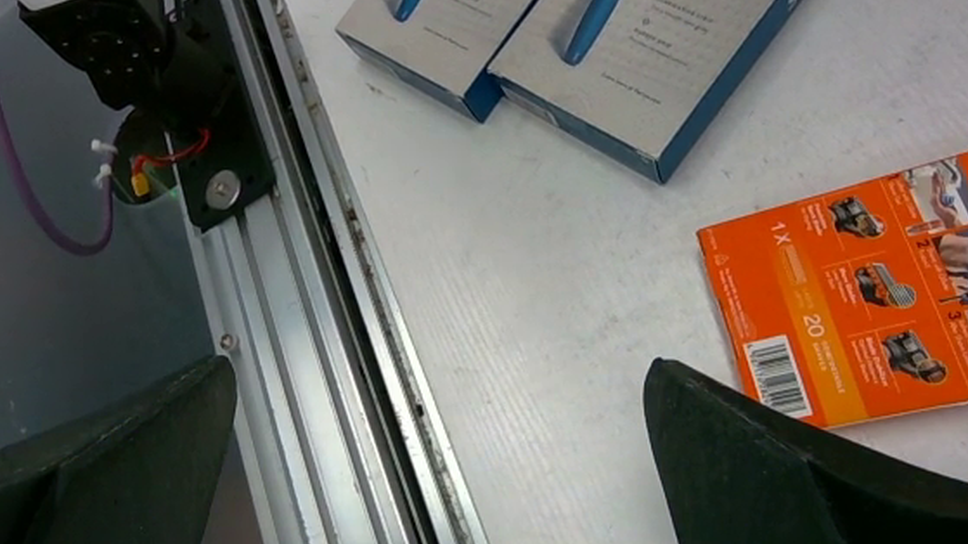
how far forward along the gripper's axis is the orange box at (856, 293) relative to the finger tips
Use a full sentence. Along the gripper's pointing direction, the orange box at (856, 293) lies ahead of the fingertips by 9.5 centimeters.
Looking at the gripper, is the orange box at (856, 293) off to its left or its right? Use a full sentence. With respect to the fingers, the orange box at (856, 293) is located on the right.
